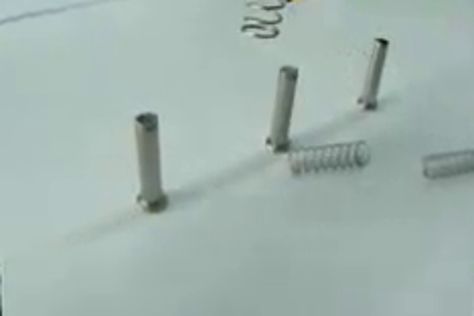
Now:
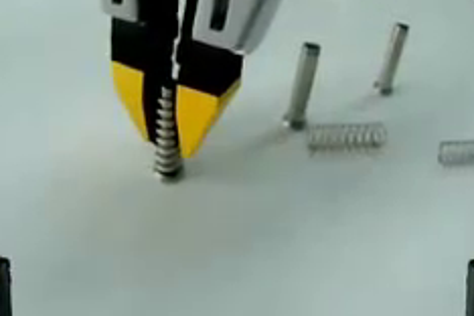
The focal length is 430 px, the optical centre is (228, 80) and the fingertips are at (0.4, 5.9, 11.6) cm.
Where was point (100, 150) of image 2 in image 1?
[92, 183]
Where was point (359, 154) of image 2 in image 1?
[343, 174]
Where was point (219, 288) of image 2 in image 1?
[210, 314]
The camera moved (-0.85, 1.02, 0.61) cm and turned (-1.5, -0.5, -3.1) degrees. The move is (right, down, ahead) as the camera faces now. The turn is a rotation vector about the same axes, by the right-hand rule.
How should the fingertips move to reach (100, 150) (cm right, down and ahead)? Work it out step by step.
Same point in image 1: (92, 183)
Lens distortion: too large to triangulate
Estimated depth ≈ 23.9 cm
Right of the camera ≈ -7.4 cm
Down from the camera ≈ 4.1 cm
From the fingertips = (right, down, depth) − fingertips = (-7.4, 4.1, 23.9) − (0.4, 5.9, 11.6) = (-7.8, -1.8, 12.3) cm
Would the fingertips close on that exact spot? no
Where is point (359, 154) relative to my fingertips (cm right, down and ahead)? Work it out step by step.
Same point in image 1: (343, 174)
Lens distortion: too large to triangulate
Estimated depth ≈ 26.0 cm
Right of the camera ≈ 8.3 cm
Down from the camera ≈ 4.7 cm
From the fingertips = (right, down, depth) − fingertips = (8.3, 4.7, 26.0) − (0.4, 5.9, 11.6) = (7.9, -1.2, 14.4) cm
Would the fingertips close on that exact spot? no
